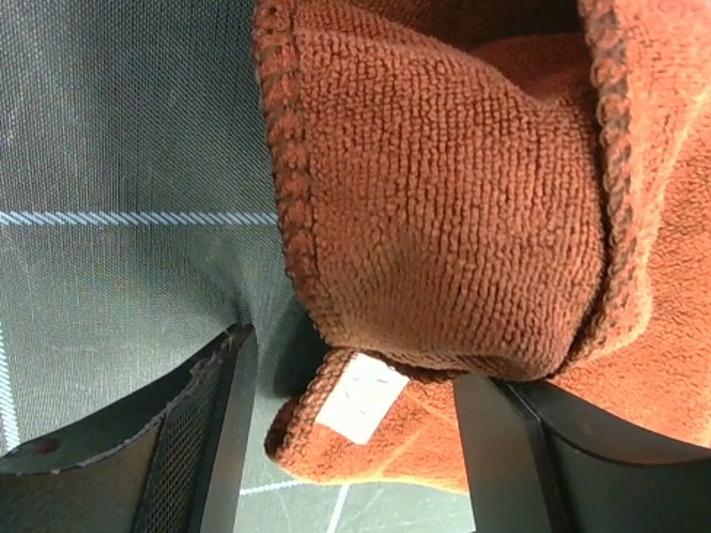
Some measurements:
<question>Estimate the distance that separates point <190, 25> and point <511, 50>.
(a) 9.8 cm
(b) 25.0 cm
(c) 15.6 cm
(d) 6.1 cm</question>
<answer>d</answer>
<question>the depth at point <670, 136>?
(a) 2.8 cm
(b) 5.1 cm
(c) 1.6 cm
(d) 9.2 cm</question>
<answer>d</answer>
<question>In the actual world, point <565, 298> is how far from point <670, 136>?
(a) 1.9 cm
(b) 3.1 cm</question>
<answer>b</answer>
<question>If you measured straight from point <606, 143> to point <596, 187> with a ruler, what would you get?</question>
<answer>0.7 cm</answer>
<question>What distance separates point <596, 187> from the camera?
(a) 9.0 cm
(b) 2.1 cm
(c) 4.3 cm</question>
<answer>a</answer>
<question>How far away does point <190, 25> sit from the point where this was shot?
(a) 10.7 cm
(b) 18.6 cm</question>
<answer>a</answer>
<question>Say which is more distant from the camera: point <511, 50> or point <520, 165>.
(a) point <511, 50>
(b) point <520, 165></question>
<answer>a</answer>
